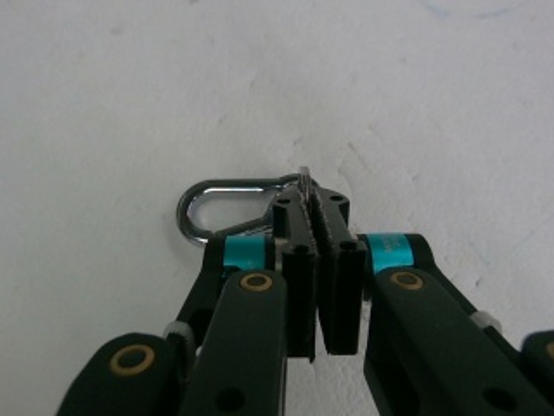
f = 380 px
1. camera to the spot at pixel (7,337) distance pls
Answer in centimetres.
~12 cm
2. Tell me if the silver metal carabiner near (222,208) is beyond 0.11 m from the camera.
yes
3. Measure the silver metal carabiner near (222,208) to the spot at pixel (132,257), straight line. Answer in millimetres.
~35 mm
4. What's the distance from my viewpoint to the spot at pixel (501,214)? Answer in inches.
~6 in
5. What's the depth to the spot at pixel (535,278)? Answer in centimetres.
~14 cm
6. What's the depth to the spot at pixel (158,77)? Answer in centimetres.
~14 cm
